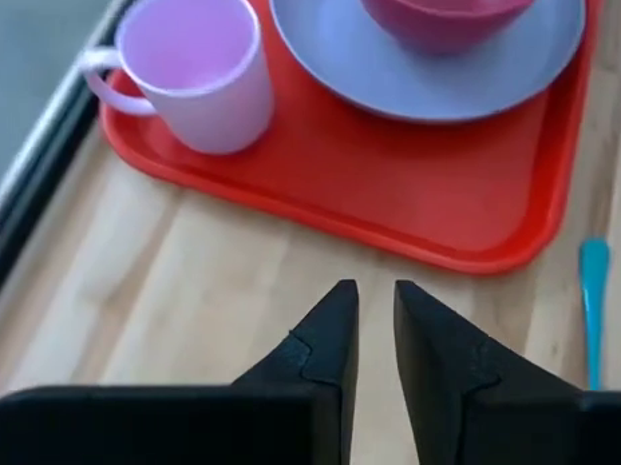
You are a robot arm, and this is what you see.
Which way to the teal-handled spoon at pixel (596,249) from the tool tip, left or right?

From what I can see, right.

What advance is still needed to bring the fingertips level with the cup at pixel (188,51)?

23 centimetres in the pointing direction.

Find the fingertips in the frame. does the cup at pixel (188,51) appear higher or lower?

The cup at pixel (188,51) is higher in the frame.

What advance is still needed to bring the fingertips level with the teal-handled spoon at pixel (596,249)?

19 centimetres along the approach axis.

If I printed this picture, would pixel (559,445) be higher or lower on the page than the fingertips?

Pixel (559,445) is lower in the picture.

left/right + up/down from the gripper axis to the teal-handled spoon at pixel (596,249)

It's 17 centimetres to the right and 6 centimetres down.

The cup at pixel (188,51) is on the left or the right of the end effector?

Looks like left.

